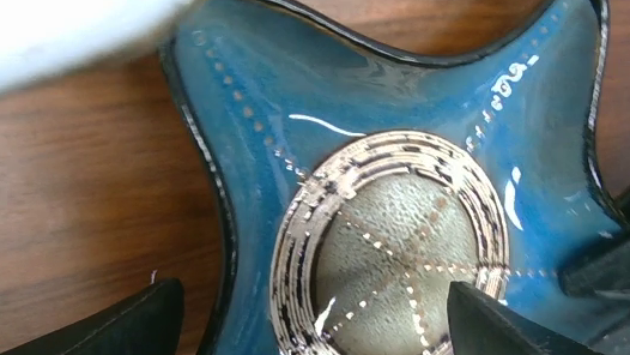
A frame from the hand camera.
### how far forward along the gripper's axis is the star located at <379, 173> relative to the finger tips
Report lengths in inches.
The forward offset of the star located at <379, 173> from the gripper's fingertips along the tool axis is 1.6 inches.

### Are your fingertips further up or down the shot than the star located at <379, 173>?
The fingertips are further down in the shot.

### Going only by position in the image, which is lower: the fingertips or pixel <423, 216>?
The fingertips are lower in the image.

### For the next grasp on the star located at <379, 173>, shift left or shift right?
To line up with the star located at <379, 173>, the gripper must shift right.

